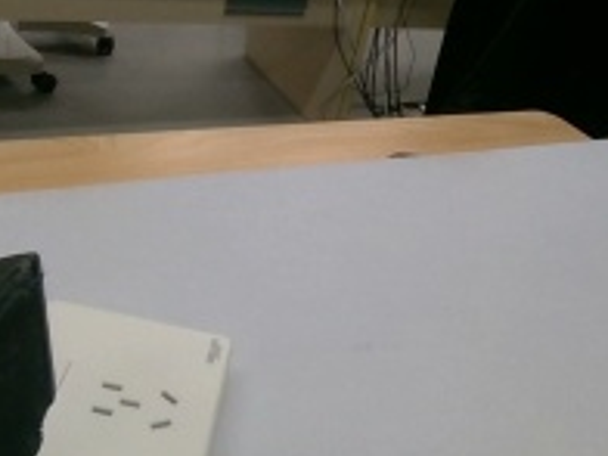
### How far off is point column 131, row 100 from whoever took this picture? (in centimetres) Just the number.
185.9

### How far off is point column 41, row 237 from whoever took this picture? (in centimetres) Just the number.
36.9

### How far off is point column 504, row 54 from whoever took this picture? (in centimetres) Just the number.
152.1

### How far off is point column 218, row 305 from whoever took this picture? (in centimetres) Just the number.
35.6

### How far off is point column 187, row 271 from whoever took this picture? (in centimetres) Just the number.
37.3

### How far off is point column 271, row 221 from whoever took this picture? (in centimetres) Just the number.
42.8

